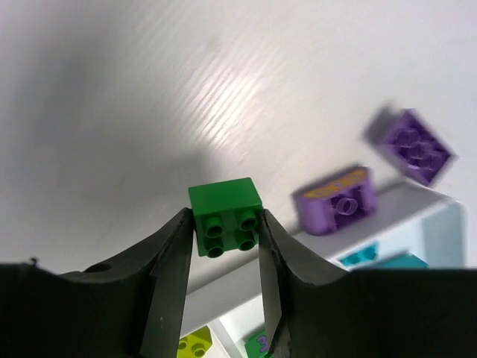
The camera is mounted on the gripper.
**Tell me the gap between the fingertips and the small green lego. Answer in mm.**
12 mm

